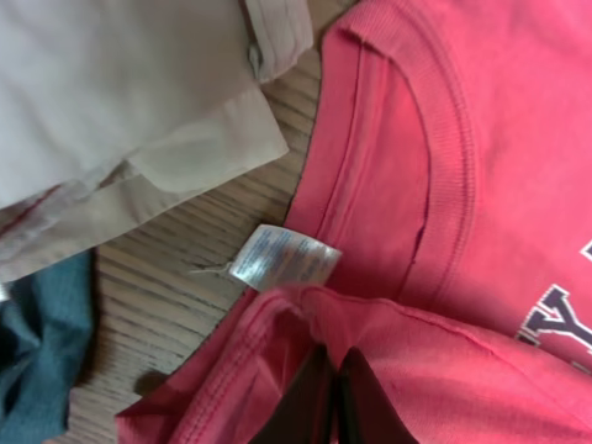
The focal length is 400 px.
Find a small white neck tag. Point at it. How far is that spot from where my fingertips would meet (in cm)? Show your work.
Where the fingertips would meet: at (335, 364), depth: about 9.5 cm
Small white neck tag: at (283, 258), depth: about 16.3 cm
Ahead = object depth - fingertip depth = 16.3 - 9.5 = 6.8 cm
Right of the fingertips: about -2.2 cm
Down from the fingertips: about -1.9 cm
Distance = sqrt(ahead^2 + right^2 + down^2) = sqrt(6.8^2 + (-2.2)^2 + (-1.9)^2) = 7.4 cm
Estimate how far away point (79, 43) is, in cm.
7.2
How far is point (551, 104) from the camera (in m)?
0.162
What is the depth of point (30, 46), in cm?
7.0
